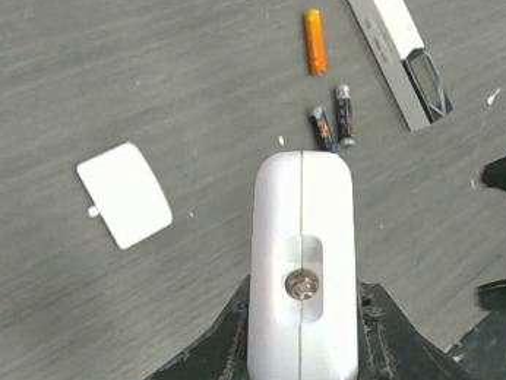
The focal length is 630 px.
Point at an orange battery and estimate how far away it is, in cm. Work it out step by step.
Position in the image: (316, 51)
Edges: (312, 9), (318, 73)
Apparent size = √((318 − 312)² + (73 − 9)²) = 64 px
Actual size ≈ 4.4 cm
Distance from the camera = focal length × actual size / apparent size = 630 × 4.4 / 64 = 43.3 cm
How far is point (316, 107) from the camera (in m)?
0.418
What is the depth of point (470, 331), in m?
0.487
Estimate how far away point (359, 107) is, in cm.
45.1
